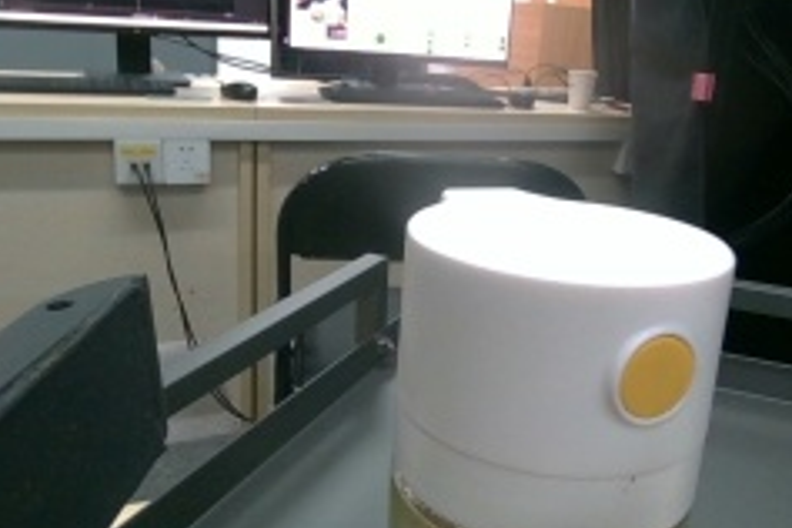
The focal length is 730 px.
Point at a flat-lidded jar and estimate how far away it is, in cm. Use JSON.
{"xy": [563, 292], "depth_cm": 12.0}
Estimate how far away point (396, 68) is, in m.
1.904
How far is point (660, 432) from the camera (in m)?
0.130
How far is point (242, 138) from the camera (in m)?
1.468
